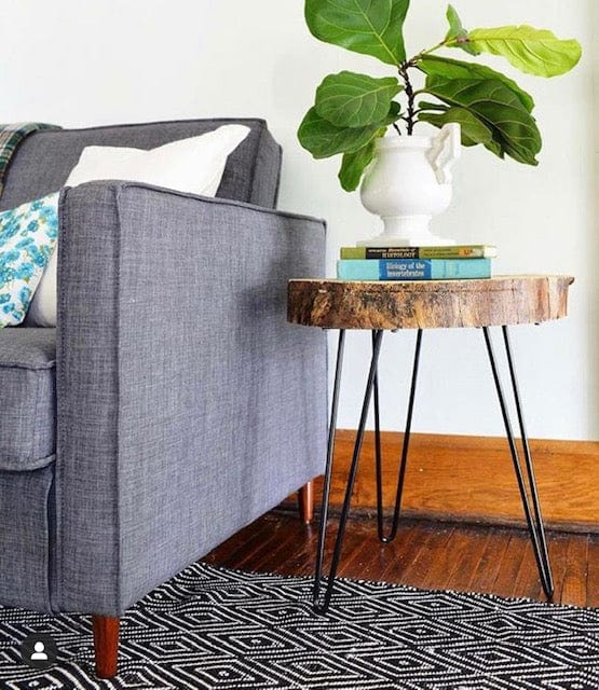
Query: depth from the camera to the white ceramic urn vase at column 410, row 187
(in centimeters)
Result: 219.8 centimeters
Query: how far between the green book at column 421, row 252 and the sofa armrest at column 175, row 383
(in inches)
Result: 16.3 inches
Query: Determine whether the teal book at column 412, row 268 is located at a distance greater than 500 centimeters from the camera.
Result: Nope
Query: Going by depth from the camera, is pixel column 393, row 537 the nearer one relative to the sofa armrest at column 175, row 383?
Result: Nope
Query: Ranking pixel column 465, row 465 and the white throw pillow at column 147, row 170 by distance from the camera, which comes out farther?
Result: Pixel column 465, row 465
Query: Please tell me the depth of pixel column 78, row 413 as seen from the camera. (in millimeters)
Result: 1889 millimeters
